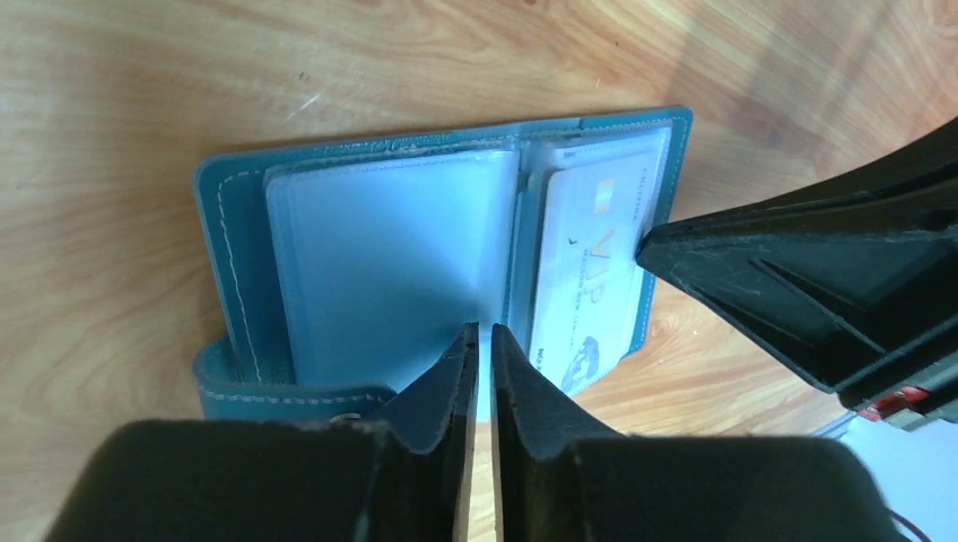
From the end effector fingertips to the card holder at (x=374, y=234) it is 5.1 centimetres.
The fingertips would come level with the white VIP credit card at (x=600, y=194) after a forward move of 3.2 centimetres.
